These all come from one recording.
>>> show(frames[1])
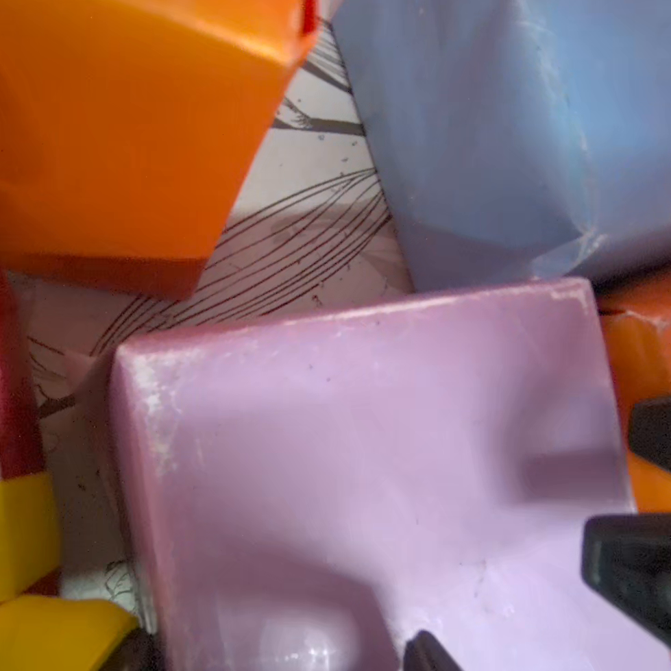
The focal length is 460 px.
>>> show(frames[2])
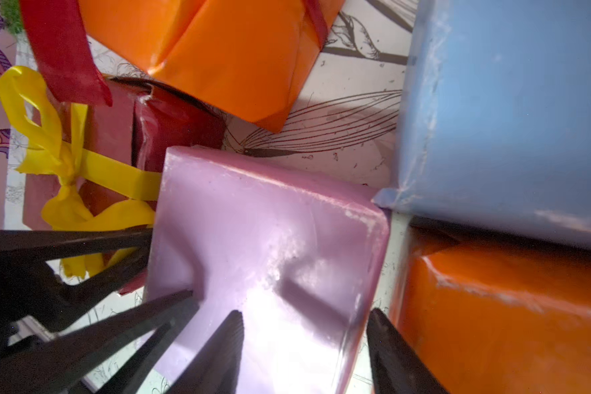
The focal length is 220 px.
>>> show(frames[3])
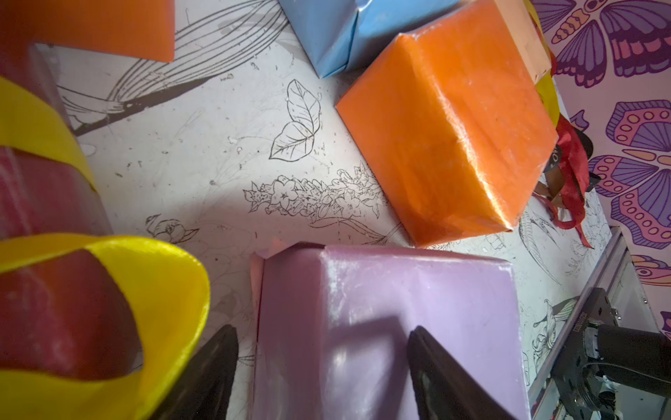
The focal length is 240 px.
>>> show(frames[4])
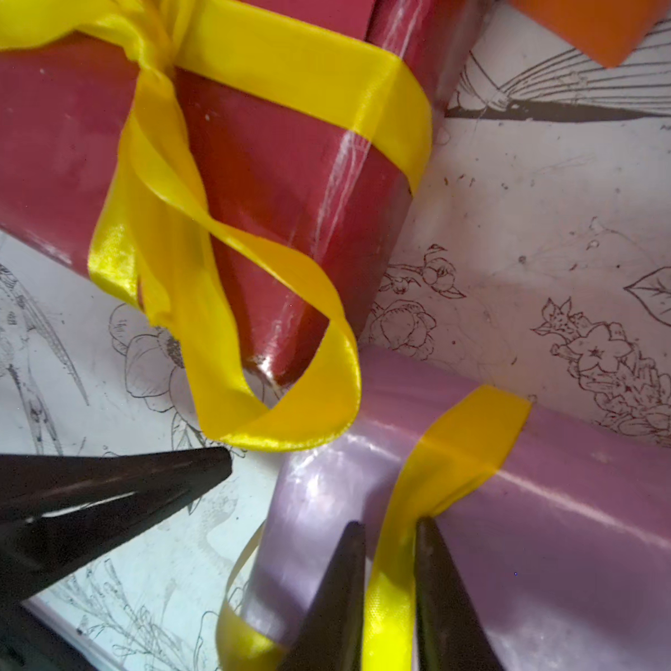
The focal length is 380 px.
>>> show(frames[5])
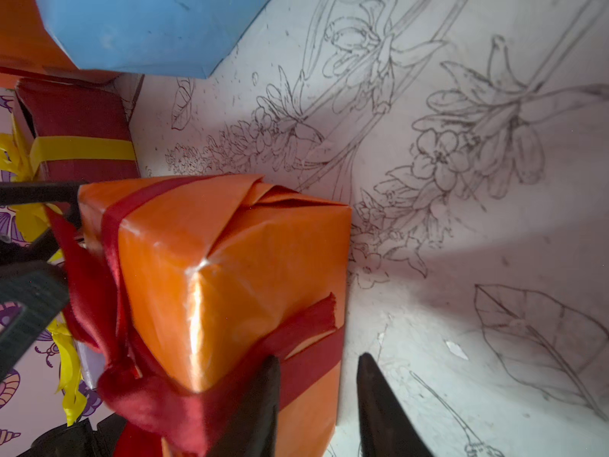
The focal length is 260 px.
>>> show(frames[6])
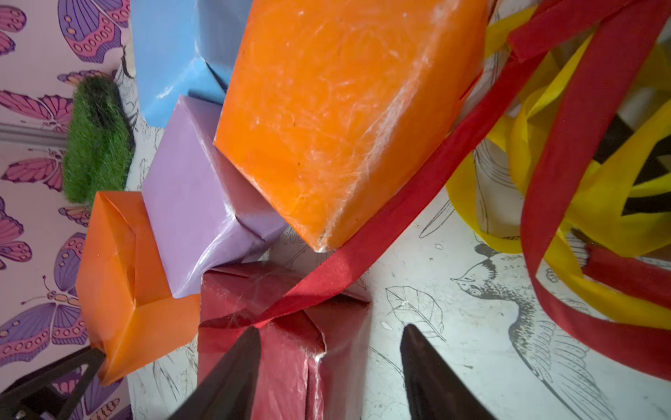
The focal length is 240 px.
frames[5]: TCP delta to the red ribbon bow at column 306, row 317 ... 5 millimeters left, then 10 millimeters up, then 15 millimeters forward
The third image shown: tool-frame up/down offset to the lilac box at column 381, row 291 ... 18 millimeters up
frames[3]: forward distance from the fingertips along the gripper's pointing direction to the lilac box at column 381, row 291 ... 6 millimeters
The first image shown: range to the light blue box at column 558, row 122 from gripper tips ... 152 millimeters
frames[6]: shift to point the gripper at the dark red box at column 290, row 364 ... 25 millimeters left, then 62 millimeters down
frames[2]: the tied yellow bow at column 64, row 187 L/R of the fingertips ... Left
